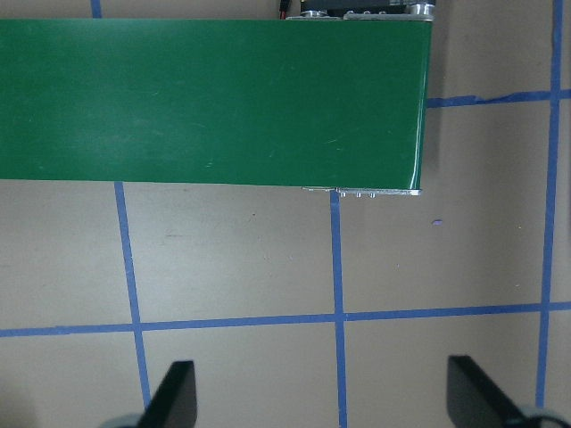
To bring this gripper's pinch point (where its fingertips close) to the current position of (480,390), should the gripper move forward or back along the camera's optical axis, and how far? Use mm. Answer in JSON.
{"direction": "back", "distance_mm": 40}

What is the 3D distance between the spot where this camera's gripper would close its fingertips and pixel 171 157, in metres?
0.286

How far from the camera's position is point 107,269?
19.34 inches

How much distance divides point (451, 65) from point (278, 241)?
0.269 meters

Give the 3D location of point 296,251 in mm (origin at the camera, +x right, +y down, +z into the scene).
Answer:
(7, 46, 481)

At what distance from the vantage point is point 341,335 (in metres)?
0.499

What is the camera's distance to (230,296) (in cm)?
49.3

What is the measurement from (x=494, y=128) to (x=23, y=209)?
1.782 ft

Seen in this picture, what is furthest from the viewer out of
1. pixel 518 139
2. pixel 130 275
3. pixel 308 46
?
pixel 130 275

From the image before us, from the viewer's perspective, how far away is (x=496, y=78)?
440 mm

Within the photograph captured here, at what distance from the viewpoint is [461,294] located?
1.592ft

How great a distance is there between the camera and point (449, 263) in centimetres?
47.9

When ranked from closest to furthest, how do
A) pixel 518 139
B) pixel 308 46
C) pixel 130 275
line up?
1. pixel 308 46
2. pixel 518 139
3. pixel 130 275

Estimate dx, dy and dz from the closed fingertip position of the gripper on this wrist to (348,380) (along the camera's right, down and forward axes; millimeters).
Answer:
(60, 149, 350)

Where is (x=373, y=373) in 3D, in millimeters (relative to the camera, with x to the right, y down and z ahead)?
(101, 199, 507)

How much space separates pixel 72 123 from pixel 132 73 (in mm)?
75

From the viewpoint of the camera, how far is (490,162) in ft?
1.498

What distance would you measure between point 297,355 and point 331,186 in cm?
23.2

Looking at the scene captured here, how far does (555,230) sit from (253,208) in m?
0.345

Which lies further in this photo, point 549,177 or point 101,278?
point 101,278

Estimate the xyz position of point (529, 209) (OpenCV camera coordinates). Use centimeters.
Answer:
(26.9, -0.2, 46.4)

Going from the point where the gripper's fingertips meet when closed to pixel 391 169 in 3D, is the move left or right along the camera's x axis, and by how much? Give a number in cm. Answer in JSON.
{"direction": "right", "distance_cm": 8.3}

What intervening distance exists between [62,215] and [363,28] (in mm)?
388

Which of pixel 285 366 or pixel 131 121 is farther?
pixel 285 366

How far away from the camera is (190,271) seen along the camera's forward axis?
19.24 inches

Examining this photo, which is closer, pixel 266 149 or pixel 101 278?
pixel 266 149

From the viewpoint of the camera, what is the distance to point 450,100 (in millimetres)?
445
